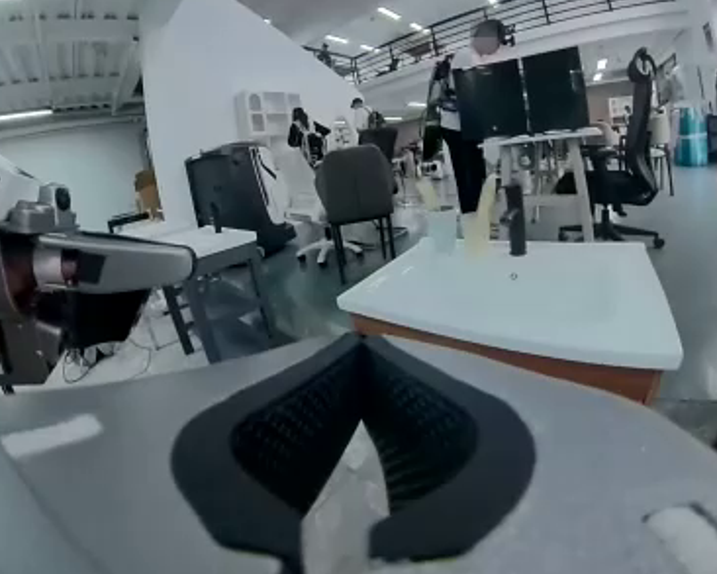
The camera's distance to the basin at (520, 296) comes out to 0.50 metres.
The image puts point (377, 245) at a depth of 2.29 metres.
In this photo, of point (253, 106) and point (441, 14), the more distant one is point (441, 14).
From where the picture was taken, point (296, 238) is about 2.81 metres away.
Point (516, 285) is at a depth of 0.54 metres.
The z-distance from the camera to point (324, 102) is 3.75 metres.
